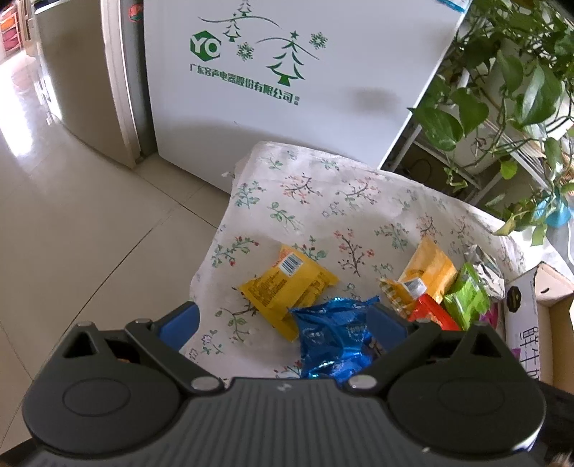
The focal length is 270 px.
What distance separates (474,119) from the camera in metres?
0.249

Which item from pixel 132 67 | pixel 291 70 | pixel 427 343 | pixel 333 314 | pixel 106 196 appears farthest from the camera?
pixel 106 196

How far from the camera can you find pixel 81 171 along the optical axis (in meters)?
0.608

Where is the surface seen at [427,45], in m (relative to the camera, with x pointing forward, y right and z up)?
(0.209, 0.163, 0.222)

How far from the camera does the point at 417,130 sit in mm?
517

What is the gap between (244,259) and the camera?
0.866ft

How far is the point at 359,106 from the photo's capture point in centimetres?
31.8

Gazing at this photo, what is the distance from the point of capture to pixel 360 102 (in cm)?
31.2

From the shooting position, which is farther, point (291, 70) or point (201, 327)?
point (291, 70)

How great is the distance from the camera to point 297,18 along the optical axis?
25.1 cm

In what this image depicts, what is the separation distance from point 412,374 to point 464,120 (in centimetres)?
33.8

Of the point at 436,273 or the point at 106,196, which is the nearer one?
the point at 436,273

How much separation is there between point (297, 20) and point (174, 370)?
14.67 inches

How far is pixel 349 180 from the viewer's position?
14.28 inches

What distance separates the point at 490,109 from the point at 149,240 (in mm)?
703

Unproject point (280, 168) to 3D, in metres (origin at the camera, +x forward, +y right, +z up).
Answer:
(0.347, -0.005, 0.096)

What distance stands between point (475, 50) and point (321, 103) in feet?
0.930

